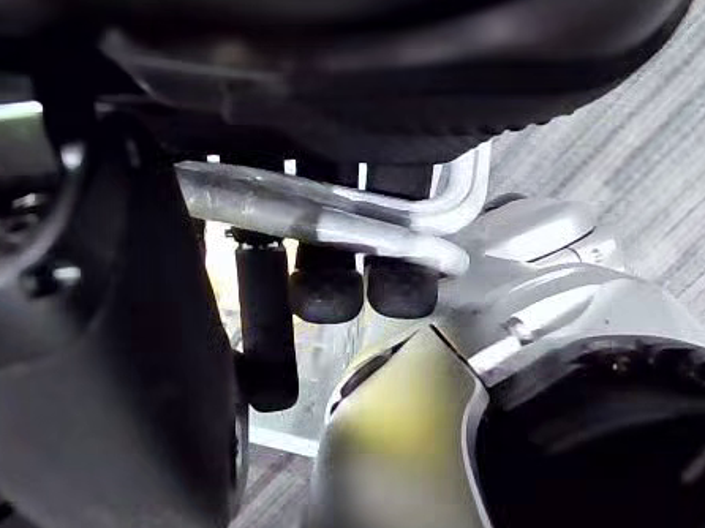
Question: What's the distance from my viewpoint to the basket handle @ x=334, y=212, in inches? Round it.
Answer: 4 in.

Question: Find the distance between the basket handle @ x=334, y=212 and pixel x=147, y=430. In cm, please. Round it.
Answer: 5 cm.

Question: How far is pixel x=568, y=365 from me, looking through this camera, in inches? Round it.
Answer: 5 in.

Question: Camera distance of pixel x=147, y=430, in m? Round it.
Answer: 0.06 m.

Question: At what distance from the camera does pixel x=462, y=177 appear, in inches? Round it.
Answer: 4 in.

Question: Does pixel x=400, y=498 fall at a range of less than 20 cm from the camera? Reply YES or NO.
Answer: YES.

